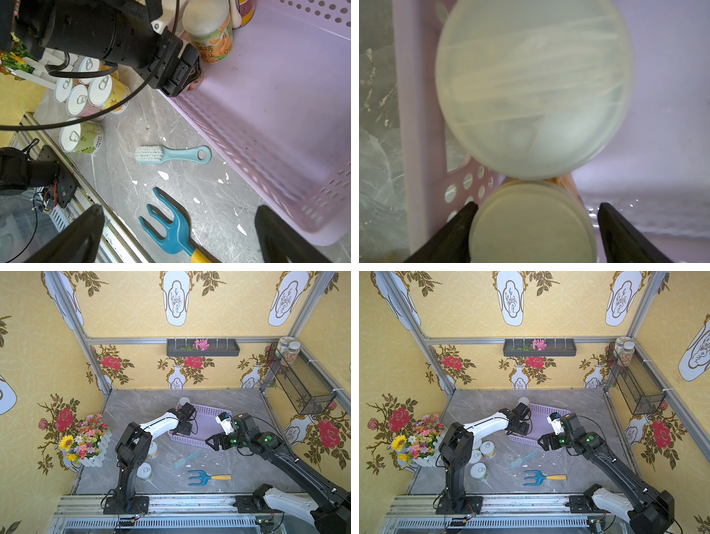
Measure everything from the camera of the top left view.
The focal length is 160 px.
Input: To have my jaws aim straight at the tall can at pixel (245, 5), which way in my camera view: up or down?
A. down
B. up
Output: B. up
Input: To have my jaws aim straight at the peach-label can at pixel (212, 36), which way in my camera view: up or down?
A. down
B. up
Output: B. up
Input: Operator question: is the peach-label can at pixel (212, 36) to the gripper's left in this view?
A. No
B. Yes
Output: A. No
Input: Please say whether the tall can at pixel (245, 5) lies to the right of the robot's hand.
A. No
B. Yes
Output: B. Yes
